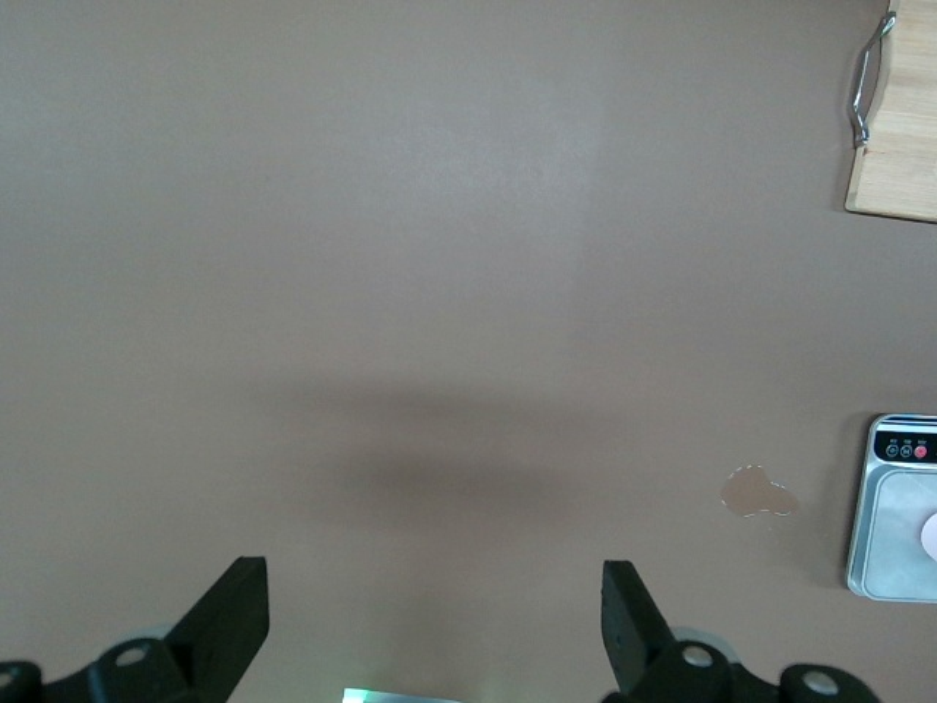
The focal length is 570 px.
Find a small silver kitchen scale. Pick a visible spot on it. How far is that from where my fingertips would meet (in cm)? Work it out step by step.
Where the fingertips would meet: pixel (437, 572), depth ≈ 16.4 cm
Small silver kitchen scale: pixel (893, 549), depth ≈ 58.0 cm
Forward = object depth - fingertip depth = 58.0 - 16.4 = 41.6 cm
Right of the fingertips ≈ 44.4 cm
Down from the fingertips ≈ 13.6 cm
Total distance = sqrt(forward^2 + right^2 + down^2) = sqrt(41.6^2 + 44.4^2 + 13.6^2) = 62.3 cm
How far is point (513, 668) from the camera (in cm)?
64.8
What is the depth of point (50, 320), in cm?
58.2
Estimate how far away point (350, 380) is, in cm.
59.1
